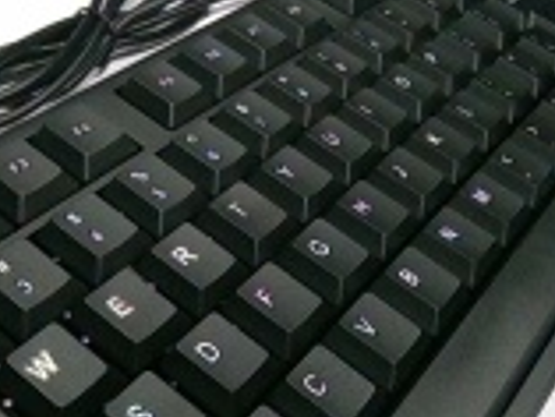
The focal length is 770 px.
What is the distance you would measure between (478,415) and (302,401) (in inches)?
1.41

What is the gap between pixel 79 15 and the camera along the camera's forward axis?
0.227m

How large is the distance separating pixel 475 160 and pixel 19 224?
120 millimetres

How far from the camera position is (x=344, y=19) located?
245mm

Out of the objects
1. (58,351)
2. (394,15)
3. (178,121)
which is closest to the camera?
(58,351)

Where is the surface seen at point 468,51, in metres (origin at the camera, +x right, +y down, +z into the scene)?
(0.058, -0.047, 0.243)

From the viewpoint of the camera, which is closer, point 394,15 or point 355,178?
point 355,178

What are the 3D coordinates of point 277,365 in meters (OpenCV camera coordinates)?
(0.000, 0.030, 0.147)

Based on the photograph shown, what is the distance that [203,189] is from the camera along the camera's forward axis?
17.7cm

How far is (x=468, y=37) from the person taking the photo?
0.249 metres

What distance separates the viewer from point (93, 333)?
142 mm

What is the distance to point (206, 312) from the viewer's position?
0.154m

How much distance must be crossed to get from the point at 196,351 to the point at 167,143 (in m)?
0.062

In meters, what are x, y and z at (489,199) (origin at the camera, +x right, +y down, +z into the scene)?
(0.052, -0.002, 0.195)

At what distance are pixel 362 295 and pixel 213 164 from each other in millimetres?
46

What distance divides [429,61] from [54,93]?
0.108m

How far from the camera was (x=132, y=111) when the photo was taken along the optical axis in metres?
0.189

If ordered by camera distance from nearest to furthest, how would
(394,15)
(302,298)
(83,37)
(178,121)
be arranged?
(302,298), (178,121), (83,37), (394,15)

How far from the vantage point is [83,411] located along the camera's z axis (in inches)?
5.11

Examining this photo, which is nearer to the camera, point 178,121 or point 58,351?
point 58,351

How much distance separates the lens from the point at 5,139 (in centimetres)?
17.1

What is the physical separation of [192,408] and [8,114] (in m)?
0.101

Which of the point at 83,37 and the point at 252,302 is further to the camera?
the point at 83,37
